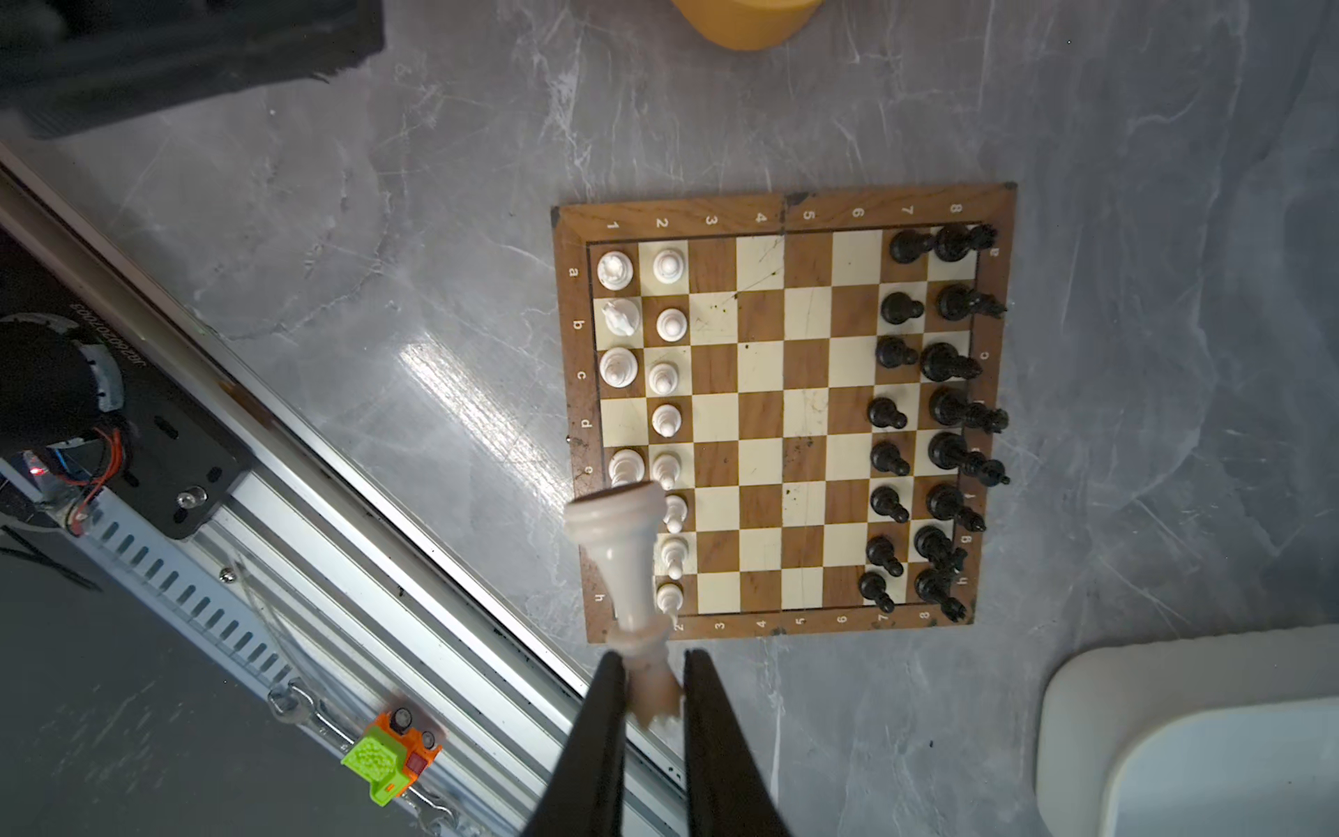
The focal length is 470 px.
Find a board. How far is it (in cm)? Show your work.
Position in the image: (783, 286)
Endpoints: (783, 194), (807, 632)
Size in pixels = √((807 − 783)² + (632 − 194)²) = 439 px
True size ≈ 23.9 cm
Depth = focal length × true size ÷ size in pixels = 470 × 23.9 ÷ 439 = 25.6 cm
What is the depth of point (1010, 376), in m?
0.28
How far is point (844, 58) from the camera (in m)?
0.24
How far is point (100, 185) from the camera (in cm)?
25.3
